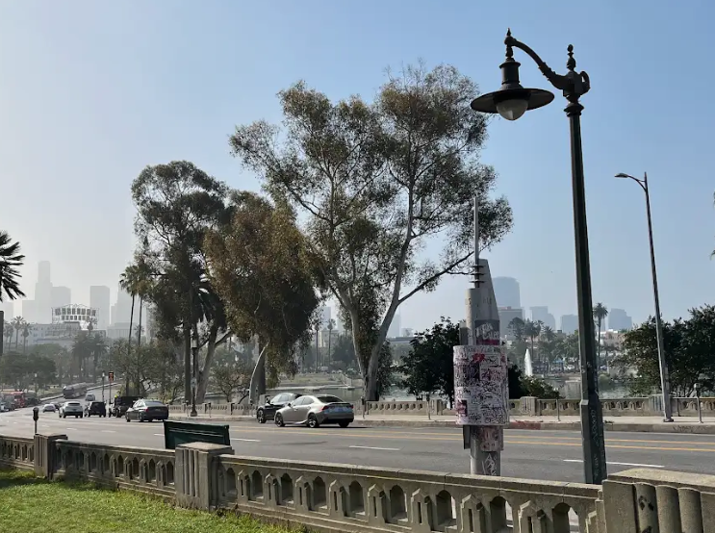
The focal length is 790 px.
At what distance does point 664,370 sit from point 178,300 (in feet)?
126

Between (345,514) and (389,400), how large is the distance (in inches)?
1290

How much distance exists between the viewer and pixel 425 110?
3967 cm

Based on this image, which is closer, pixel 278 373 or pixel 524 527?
pixel 524 527

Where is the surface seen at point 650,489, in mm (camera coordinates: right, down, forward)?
(1973, 1508, 5542)

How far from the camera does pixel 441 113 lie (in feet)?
130

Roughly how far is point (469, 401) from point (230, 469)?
125 inches

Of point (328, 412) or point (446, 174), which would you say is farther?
point (446, 174)

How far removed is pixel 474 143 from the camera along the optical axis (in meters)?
40.7

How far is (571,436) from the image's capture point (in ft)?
73.4

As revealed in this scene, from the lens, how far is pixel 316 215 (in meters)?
42.3

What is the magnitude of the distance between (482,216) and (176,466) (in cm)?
3281

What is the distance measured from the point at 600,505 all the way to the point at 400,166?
35691 millimetres

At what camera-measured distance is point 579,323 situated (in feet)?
27.6

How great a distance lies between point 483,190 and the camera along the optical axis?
4169 centimetres

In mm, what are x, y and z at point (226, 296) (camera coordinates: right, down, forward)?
(-8228, 1901, 49465)

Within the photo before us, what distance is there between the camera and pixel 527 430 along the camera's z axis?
87.1 feet

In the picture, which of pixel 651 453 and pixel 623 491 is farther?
pixel 651 453

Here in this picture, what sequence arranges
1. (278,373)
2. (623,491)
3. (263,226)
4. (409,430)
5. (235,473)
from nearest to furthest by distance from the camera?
(623,491)
(235,473)
(409,430)
(263,226)
(278,373)

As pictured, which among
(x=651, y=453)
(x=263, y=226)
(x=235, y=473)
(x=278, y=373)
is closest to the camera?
(x=235, y=473)

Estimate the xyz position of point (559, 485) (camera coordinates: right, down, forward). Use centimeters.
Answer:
(157, 171, 635)

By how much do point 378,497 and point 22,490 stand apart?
8.16 m

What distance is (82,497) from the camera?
469 inches
